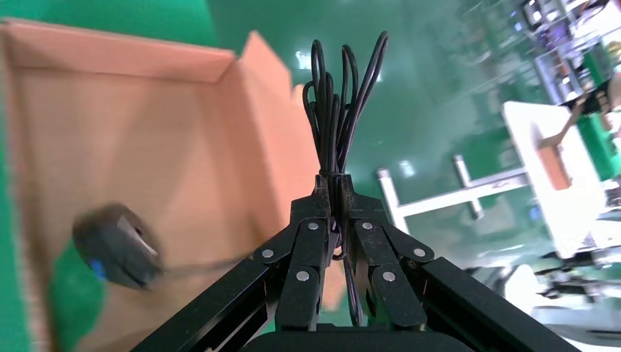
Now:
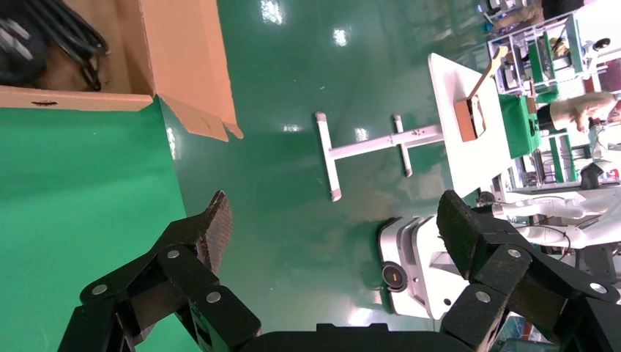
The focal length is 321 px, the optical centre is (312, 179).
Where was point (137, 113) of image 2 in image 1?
hidden
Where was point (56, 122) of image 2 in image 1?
hidden
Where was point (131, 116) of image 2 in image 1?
hidden
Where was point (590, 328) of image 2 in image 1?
on the gripper
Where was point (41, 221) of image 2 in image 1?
out of view
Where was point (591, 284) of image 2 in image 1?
on the gripper
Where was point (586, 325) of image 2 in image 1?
on the gripper
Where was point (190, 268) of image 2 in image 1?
on the gripper
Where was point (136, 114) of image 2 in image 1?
hidden
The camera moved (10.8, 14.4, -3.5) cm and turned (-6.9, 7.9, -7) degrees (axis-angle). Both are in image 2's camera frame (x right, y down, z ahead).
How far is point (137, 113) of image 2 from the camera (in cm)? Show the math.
Same point in image 1: hidden, so can't triangulate
Estimated depth ≈ 37.6 cm
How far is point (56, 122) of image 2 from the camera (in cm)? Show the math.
Same point in image 1: hidden, so can't triangulate
Estimated depth ≈ 31.6 cm
